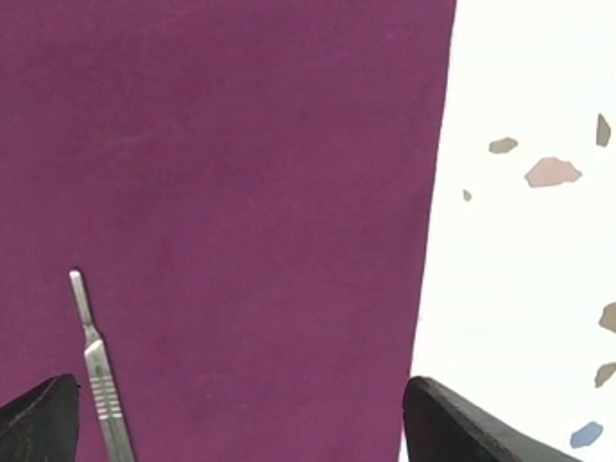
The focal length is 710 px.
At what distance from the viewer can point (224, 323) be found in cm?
27.2

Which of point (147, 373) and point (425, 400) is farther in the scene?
point (147, 373)

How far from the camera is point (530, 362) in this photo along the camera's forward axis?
0.30 meters

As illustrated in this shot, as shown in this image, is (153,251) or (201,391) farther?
(201,391)

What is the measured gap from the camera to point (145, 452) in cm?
28.7

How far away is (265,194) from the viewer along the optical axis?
0.841 ft

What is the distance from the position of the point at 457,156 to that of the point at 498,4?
5.1 centimetres

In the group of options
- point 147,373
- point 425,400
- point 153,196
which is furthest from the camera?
point 147,373

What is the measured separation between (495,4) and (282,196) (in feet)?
0.31

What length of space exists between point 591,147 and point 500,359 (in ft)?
0.29

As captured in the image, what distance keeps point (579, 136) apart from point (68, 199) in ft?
0.60

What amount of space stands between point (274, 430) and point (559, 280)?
130 mm

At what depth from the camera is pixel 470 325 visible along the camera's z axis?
0.29m

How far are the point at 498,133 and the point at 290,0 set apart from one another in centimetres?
8.7

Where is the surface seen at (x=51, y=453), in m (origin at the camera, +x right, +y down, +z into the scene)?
(-0.046, 0.040, 0.119)

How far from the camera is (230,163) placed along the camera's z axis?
0.824ft

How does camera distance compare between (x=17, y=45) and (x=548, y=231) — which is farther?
(x=548, y=231)

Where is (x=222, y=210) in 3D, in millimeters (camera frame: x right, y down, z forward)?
(-31, -7, 256)

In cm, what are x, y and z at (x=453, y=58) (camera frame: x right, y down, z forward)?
(4.9, -5.8, 25.1)

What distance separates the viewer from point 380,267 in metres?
0.27

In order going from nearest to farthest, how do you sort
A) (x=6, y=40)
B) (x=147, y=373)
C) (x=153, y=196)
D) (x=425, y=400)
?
(x=425, y=400) → (x=6, y=40) → (x=153, y=196) → (x=147, y=373)

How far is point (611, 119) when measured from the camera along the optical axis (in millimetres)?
265

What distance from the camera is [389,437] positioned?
300 mm
